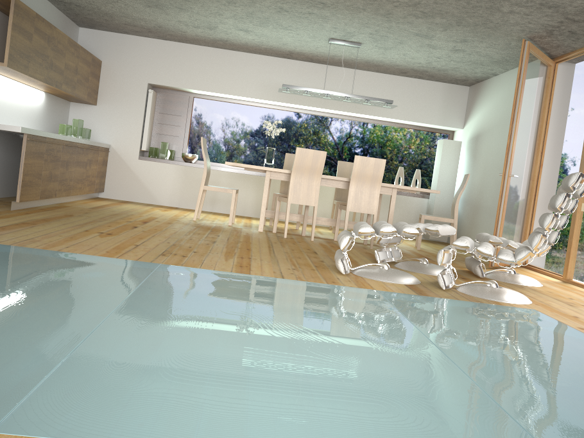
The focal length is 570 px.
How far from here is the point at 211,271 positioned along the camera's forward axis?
12.0 feet

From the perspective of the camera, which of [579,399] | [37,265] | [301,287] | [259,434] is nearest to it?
[259,434]

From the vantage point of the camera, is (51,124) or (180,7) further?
(51,124)

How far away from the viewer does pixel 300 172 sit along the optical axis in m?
6.35

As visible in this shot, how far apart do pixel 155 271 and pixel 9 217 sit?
2268 mm

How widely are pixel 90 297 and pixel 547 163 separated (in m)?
5.76

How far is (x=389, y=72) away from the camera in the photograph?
335 inches

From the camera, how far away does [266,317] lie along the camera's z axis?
2688mm

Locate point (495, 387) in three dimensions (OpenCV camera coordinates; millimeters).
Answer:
(752, 621, 2116)

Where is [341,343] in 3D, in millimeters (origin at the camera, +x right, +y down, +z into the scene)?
(211, 526, 2427)

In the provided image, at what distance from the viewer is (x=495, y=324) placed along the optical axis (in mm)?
3250

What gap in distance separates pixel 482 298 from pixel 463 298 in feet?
0.65

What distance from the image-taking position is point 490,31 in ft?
19.1

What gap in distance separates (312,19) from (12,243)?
4.05 metres

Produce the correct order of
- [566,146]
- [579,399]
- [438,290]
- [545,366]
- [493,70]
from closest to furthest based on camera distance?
[579,399] → [545,366] → [438,290] → [493,70] → [566,146]

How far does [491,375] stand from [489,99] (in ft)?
21.1

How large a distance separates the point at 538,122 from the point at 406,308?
4.10m

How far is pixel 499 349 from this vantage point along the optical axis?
2.69 meters

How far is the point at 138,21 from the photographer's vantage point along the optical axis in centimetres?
746

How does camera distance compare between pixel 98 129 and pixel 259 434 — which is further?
pixel 98 129

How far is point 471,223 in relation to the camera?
26.4ft

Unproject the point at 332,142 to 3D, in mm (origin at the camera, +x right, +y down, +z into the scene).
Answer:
(645, -1234, 9113)
